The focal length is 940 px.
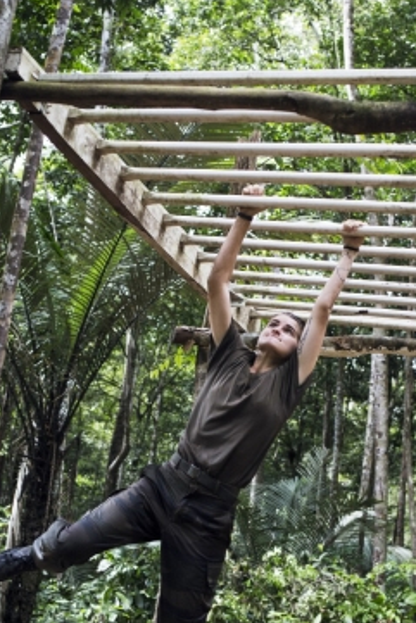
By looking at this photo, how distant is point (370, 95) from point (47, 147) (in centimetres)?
467

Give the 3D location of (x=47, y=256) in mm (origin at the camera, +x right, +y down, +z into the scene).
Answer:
(-1441, -492, 8589)

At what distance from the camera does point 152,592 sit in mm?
8586

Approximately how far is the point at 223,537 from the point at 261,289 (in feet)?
6.10

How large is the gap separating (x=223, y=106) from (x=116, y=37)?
10.3 metres

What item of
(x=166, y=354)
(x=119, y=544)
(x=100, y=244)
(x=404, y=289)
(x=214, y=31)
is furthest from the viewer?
(x=166, y=354)

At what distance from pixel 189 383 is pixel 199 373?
1548 cm

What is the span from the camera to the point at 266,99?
8.40 feet

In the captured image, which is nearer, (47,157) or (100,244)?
(100,244)

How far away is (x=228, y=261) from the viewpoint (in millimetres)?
3716

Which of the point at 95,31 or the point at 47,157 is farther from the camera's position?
the point at 47,157

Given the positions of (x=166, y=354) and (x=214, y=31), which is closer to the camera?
(x=214, y=31)

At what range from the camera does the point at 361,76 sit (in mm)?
2943

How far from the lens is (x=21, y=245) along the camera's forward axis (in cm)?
644

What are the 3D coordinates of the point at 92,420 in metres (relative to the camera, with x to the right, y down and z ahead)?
(-2.77, 2.61, 22.54)

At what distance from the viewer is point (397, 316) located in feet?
17.2

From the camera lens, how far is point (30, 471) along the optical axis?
26.6 ft

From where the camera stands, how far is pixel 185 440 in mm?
3690

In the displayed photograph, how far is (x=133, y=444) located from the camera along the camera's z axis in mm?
21468

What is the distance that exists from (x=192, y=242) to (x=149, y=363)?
49.3 feet

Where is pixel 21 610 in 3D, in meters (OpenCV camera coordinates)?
(-1.61, 2.57, 8.03)

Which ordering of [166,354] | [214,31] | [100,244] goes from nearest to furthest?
1. [100,244]
2. [214,31]
3. [166,354]

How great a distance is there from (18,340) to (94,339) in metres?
0.66
